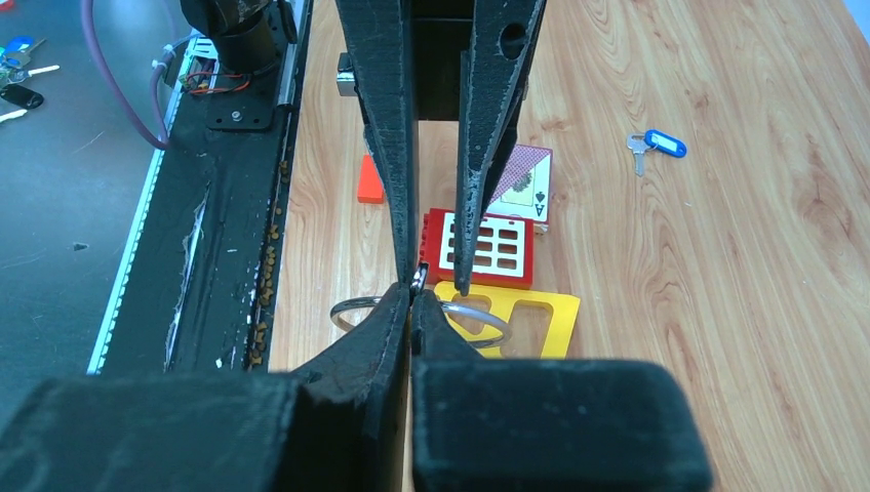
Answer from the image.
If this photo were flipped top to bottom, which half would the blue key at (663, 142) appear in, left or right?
right

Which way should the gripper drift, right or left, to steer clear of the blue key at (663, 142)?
left

